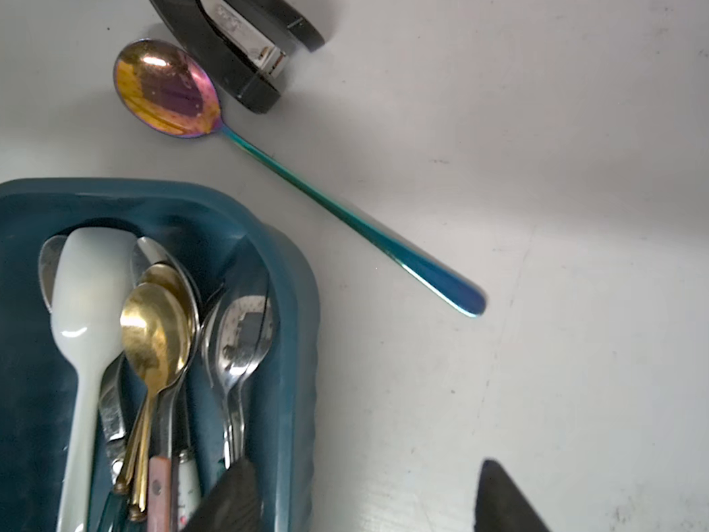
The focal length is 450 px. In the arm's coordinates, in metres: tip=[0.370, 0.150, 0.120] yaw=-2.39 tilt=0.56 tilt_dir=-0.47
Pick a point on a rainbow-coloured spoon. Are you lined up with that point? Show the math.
Rainbow-coloured spoon: at (165, 88)
Where the gripper would land: (404, 364)
Offset right in the picture ≈ -0.112 m
Offset up in the picture ≈ 0.120 m
Picture right, in the arm's axes = (cos(yaw), sin(yaw)) = (cos(-2.39), sin(-2.39)) = (-0.731, -0.683)
Picture up, in the arm's axes = (-sin(yaw), cos(yaw)) = (0.683, -0.731)
Move = offset right × picture right + offset up × picture up = -0.112 × (-0.731, -0.683) + 0.120 × (0.683, -0.731) = (0.164, -0.011) m
Goal = tip + move = (0.370, 0.150) + (0.164, -0.011) = (0.534, 0.139) m
Length of the move = √(0.164² + (-0.011)²) = 0.164 m
Lined up (within 0.02 m)? 0.164 ≥ 0.02, so no
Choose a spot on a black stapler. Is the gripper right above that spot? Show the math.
Black stapler: at (222, 8)
Where the gripper would land: (404, 364)
Offset right in the picture ≈ -0.081 m
Offset up in the picture ≈ 0.151 m
Picture right, in the arm's axes = (cos(yaw), sin(yaw)) = (cos(-2.39), sin(-2.39)) = (-0.731, -0.683)
Picture up, in the arm's axes = (-sin(yaw), cos(yaw)) = (0.683, -0.731)
Move = offset right × picture right + offset up × picture up = -0.081 × (-0.731, -0.683) + 0.151 × (0.683, -0.731) = (0.162, -0.055) m
Goal = tip + move = (0.370, 0.150) + (0.162, -0.055) = (0.532, 0.095) m
Length of the move = √(0.162² + (-0.055)²) = 0.171 m
Lined up (within 0.02 m)? 0.171 ≥ 0.02, so no
